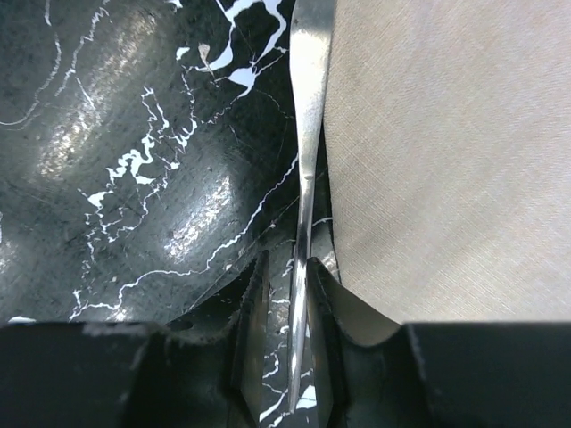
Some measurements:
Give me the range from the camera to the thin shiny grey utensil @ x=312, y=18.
about 12 centimetres
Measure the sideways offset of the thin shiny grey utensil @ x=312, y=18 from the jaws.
right: 1 centimetre
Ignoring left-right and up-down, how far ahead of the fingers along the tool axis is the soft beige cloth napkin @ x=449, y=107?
about 4 centimetres
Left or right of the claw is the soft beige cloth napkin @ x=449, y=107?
right
